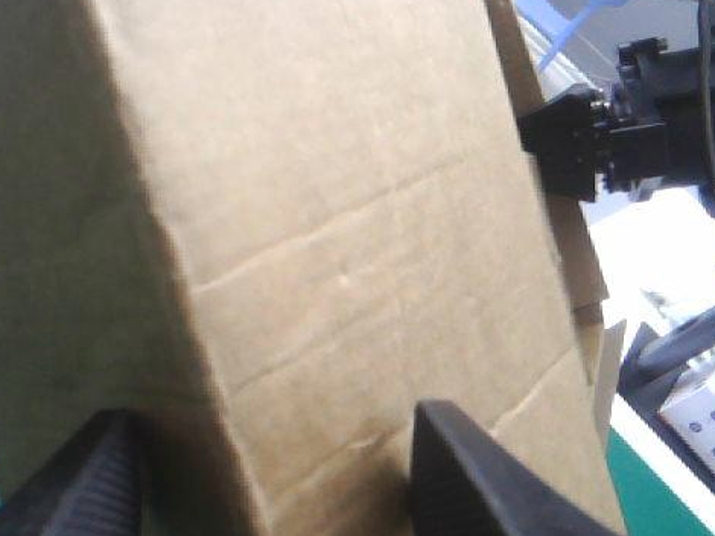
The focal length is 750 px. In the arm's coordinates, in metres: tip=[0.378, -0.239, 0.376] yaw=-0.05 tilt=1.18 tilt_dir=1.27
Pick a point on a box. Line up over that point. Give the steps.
Box: at (204, 183)
Where the gripper would land: (278, 459)
Error right in the picture ≈ -0.028 m
Error up in the picture ≈ 0.022 m
Picture right, in the arm's axes = (cos(yaw), sin(yaw)) = (cos(-0.05), sin(-0.05)) = (0.999, -0.050)
Picture up, in the arm's axes = (-sin(yaw), cos(yaw)) = (0.050, 0.999)
Move = error right * picture right + error up * picture up = -0.028 * (0.999, -0.050) + 0.022 * (0.050, 0.999) = (-0.027, 0.023) m
Goal = tip + move = (0.378, -0.239) + (-0.027, 0.023) = (0.351, -0.216) m
Length of the move = sqrt((-0.027)^2 + 0.023^2) = 0.035 m
Lined up before the move (within 0.02 m)? 0.035 >= 0.02, so no
